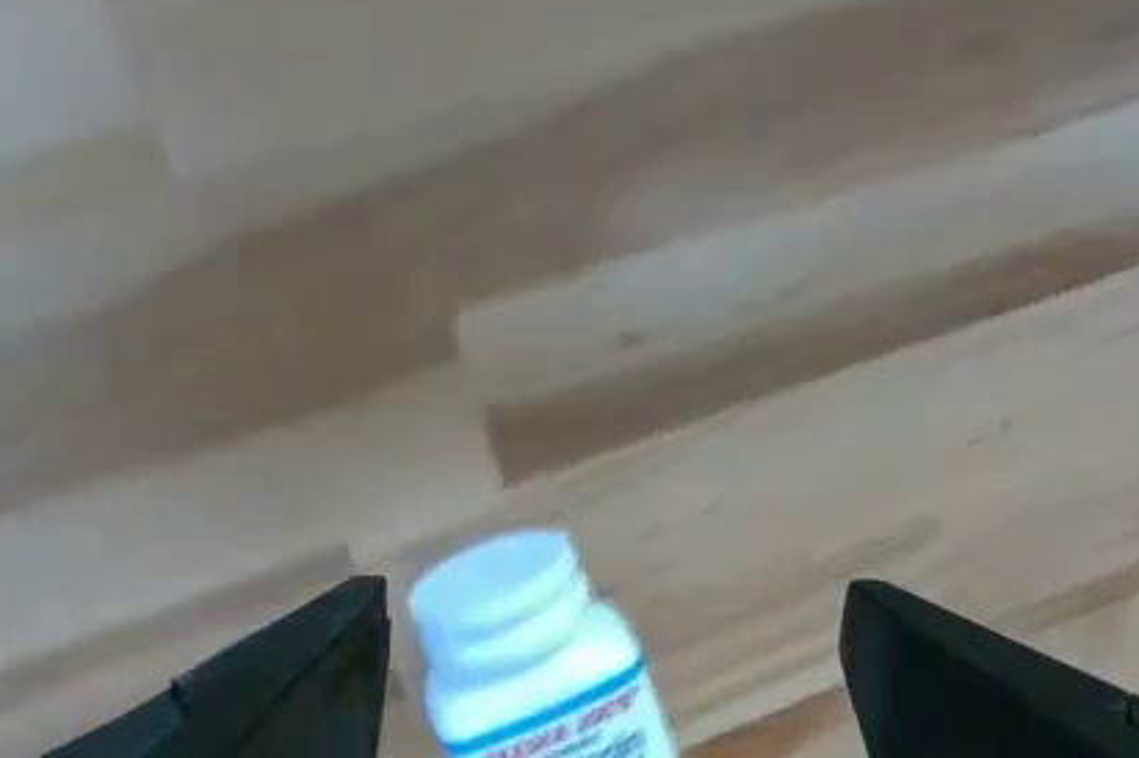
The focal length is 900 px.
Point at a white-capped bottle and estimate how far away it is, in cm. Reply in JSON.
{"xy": [543, 709], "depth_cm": 19.3}
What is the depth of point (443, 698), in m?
0.199
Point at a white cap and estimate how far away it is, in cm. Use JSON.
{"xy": [487, 601], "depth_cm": 20.1}
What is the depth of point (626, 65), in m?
0.205
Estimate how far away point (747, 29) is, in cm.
21.0
